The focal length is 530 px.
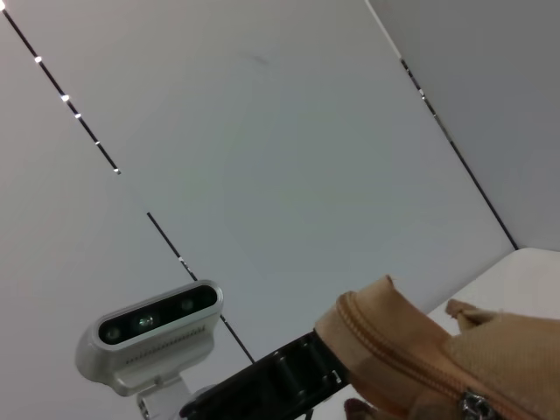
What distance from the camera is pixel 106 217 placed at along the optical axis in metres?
0.689

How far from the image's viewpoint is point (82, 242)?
687 millimetres

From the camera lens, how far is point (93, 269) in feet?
2.268

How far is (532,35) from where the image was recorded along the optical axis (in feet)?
1.779

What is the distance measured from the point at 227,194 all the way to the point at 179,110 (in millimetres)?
126

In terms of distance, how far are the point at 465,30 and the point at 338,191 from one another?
258 millimetres

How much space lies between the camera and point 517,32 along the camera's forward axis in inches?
21.84

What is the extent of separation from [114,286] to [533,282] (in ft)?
1.742

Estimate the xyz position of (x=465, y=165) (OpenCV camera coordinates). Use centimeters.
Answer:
(25.8, -6.6, 76.9)

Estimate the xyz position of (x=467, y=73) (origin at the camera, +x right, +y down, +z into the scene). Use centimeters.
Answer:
(22.1, -16.9, 65.1)

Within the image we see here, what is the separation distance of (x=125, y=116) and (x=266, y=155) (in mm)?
188

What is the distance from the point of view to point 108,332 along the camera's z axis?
0.301 metres

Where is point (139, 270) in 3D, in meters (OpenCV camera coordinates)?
(-0.193, 0.079, 0.702)

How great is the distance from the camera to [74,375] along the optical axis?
2.287ft

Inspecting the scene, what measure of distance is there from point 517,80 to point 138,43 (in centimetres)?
45.7

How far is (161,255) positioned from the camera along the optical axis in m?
0.706

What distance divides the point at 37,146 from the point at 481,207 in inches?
23.99

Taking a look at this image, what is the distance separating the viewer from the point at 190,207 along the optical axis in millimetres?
708
